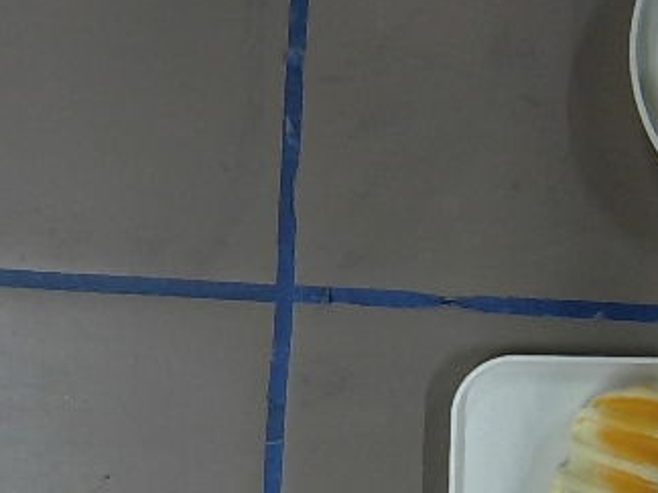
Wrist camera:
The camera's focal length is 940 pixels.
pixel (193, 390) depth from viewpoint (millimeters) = 525
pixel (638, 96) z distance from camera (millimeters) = 510
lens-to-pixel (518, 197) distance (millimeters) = 533
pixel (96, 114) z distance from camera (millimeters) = 523
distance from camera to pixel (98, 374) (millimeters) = 523
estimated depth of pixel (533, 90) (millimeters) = 533
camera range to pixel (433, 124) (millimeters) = 531
